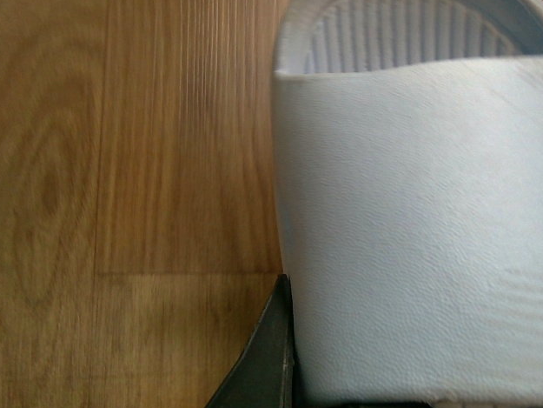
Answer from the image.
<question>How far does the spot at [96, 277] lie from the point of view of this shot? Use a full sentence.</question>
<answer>The camera sees the spot at [96, 277] at a depth of 17.4 cm.</answer>
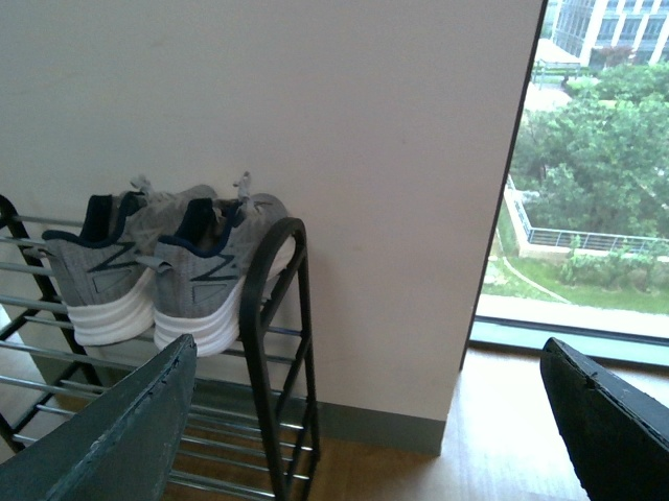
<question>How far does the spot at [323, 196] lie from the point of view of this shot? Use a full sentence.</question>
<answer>The camera sees the spot at [323, 196] at a depth of 56.3 cm.</answer>
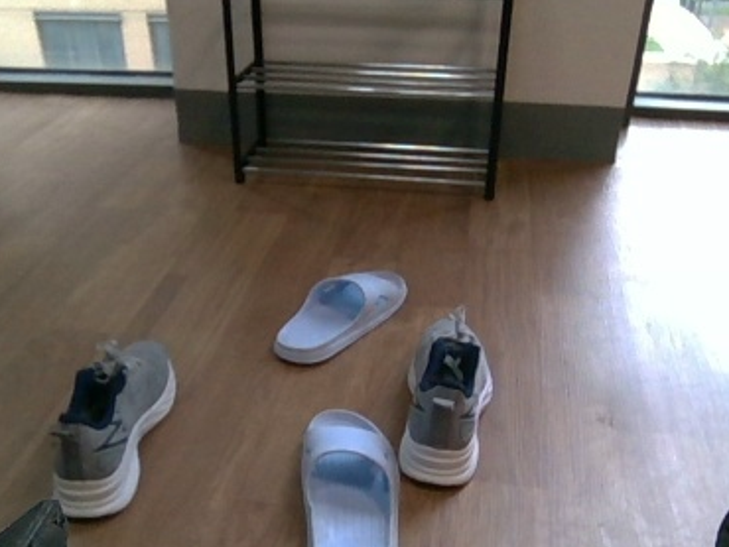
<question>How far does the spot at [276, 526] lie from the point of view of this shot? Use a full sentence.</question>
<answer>The camera sees the spot at [276, 526] at a depth of 77.6 cm.</answer>
